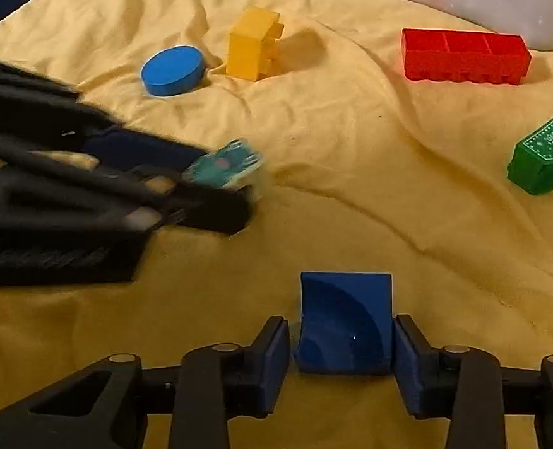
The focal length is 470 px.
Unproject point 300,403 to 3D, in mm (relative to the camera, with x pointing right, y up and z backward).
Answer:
(7, -59, -147)

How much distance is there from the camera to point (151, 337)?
17.0cm

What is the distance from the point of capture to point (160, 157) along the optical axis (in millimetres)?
180

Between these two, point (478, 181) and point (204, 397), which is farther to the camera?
point (478, 181)

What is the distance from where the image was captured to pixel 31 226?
96mm

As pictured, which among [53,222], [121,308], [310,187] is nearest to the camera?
[53,222]

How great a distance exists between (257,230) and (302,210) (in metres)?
0.020

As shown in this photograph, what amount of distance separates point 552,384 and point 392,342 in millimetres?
62

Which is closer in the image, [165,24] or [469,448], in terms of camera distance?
[469,448]

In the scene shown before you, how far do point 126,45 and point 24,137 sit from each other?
17.9 centimetres

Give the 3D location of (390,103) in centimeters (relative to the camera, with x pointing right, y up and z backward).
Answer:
(5.8, 6.3, -23.2)

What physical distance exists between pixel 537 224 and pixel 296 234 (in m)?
0.102

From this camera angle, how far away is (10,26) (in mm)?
347

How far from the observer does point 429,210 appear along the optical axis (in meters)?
0.189

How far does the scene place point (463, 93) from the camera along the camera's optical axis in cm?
23.7

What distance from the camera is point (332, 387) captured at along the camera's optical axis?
0.470ft

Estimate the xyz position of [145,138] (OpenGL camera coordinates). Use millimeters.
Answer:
(-51, 33, -175)

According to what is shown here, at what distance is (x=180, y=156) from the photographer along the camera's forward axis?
18.3 centimetres

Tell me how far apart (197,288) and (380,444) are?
0.293ft

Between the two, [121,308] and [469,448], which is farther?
[121,308]

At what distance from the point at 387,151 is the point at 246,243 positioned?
8.0 cm

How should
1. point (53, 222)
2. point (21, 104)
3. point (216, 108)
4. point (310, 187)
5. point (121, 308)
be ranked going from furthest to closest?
point (216, 108) → point (310, 187) → point (121, 308) → point (21, 104) → point (53, 222)

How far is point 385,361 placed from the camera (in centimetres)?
13.4
